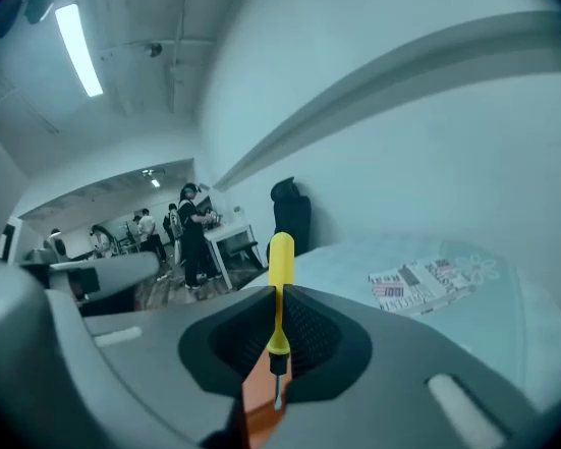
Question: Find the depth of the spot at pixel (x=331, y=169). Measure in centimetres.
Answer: 83.8 centimetres

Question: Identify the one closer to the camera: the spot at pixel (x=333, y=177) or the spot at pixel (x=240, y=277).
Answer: the spot at pixel (x=333, y=177)

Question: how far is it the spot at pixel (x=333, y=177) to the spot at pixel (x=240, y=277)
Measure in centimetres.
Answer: 198.3 centimetres

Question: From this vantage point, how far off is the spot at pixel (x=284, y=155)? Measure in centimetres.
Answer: 110.1 centimetres

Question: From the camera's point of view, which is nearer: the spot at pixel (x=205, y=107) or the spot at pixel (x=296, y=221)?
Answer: the spot at pixel (x=296, y=221)

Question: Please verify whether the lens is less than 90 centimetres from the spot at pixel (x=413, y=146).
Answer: yes

